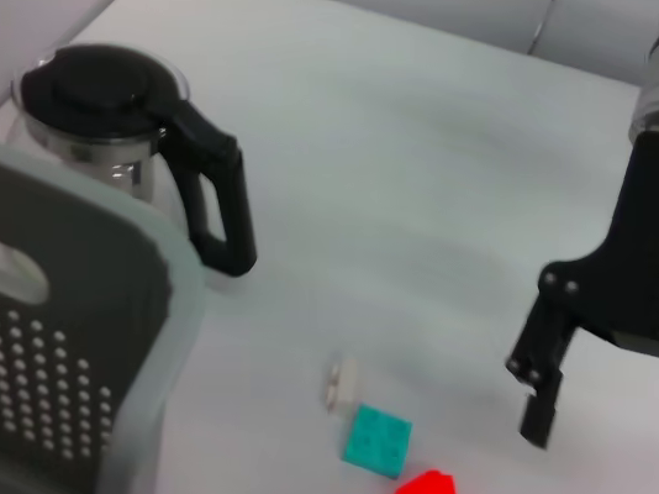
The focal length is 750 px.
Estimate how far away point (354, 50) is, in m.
0.683
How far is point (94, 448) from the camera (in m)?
0.326
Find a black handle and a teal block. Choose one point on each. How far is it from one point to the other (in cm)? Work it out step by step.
Black handle: pixel (194, 147), depth ≈ 39.0 cm
Teal block: pixel (377, 446), depth ≈ 39.4 cm
Offset in the image plane ≈ 18.2 cm
Depth offset = 39.4 - 39.0 = 0.4 cm
Straight-line distance = √(offset in the image plane² + depth offset²) = √(18.2² + 0.4²) = 18.2 cm
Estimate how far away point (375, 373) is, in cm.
43.9
